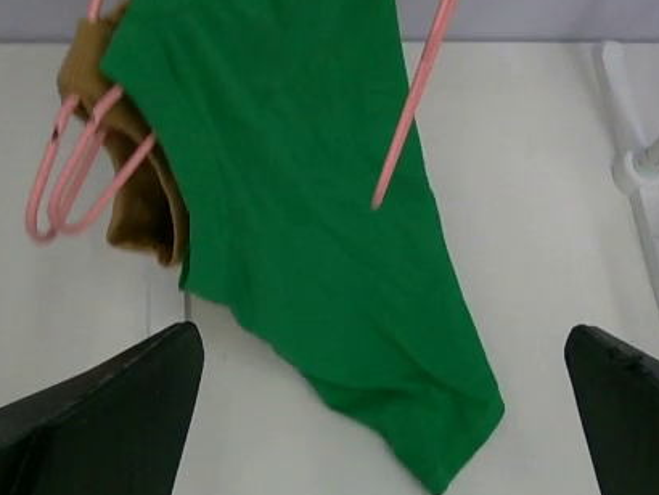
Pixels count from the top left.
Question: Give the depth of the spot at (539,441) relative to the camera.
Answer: 22.1 in

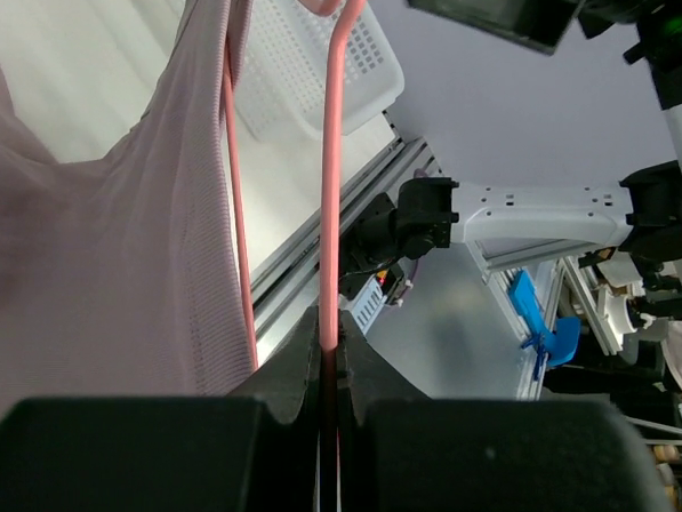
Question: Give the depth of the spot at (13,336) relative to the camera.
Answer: 12.5 in

